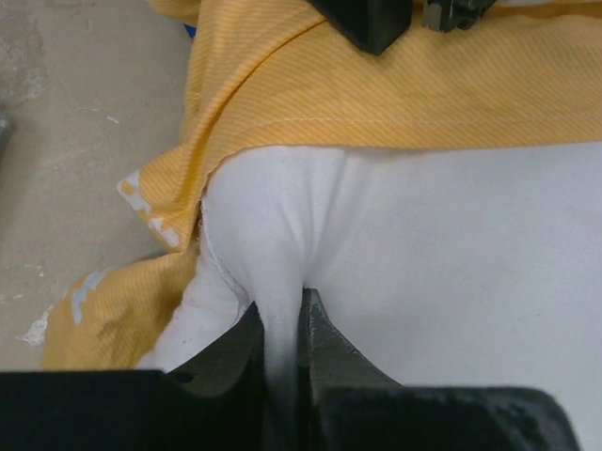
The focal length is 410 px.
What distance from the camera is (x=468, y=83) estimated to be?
15.3 centimetres

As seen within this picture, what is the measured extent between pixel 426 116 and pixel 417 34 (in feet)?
0.103

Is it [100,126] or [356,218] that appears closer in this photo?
[356,218]

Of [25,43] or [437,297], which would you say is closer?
[437,297]

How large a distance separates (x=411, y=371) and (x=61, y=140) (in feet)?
0.933

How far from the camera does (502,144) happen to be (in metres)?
0.154

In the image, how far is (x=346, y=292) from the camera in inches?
5.79

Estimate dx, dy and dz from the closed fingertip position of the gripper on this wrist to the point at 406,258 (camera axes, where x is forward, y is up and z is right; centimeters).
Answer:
(0.5, 1.3, 4.4)

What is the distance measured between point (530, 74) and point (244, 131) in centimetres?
11.3

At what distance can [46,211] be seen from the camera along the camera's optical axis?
29.2cm

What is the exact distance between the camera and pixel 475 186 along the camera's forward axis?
0.518ft

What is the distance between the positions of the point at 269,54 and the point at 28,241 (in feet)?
0.776

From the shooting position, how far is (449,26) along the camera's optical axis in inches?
5.22

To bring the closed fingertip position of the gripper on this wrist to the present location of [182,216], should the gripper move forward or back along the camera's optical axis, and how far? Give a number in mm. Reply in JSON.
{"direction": "forward", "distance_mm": 38}

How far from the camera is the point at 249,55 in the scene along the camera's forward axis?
156 mm

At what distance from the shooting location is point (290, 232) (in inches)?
5.24

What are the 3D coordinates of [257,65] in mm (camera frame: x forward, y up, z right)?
(158, 62, -17)

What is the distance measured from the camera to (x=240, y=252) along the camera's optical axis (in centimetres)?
13.6

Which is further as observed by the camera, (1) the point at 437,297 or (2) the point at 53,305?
(2) the point at 53,305

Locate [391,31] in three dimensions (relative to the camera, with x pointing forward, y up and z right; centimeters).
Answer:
(13.9, 6.7, 3.2)

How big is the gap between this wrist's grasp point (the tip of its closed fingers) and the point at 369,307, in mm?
29

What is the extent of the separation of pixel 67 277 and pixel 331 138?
241 mm

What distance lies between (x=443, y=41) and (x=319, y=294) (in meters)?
0.106

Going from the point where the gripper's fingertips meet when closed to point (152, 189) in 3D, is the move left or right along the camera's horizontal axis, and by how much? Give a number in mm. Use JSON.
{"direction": "left", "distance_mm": 66}

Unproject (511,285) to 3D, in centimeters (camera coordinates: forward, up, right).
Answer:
(16.0, -2.4, 8.5)
